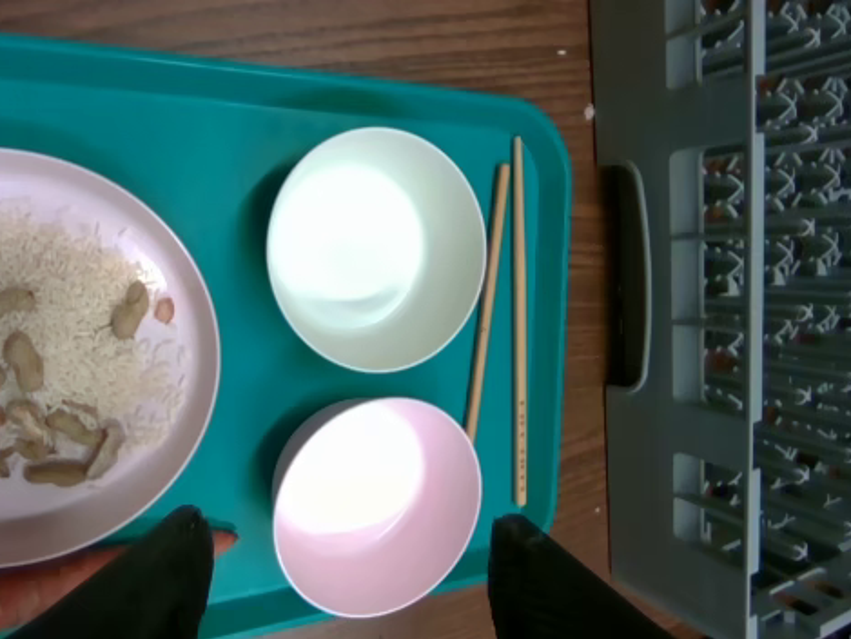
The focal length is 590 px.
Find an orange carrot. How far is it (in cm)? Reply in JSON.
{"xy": [6, 598], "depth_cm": 26.4}
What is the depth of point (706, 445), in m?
0.360
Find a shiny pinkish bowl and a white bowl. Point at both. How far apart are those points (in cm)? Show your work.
Shiny pinkish bowl: at (376, 478), depth ≈ 35.4 cm
White bowl: at (376, 247), depth ≈ 33.6 cm
Offset in the image plane ≈ 13.6 cm
Depth offset = 35.4 - 33.6 = 1.8 cm
Total distance = √(offset in the image plane² + depth offset²) = √(13.6² + 1.8²) = 13.7 cm
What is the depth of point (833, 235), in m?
0.446
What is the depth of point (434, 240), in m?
0.336
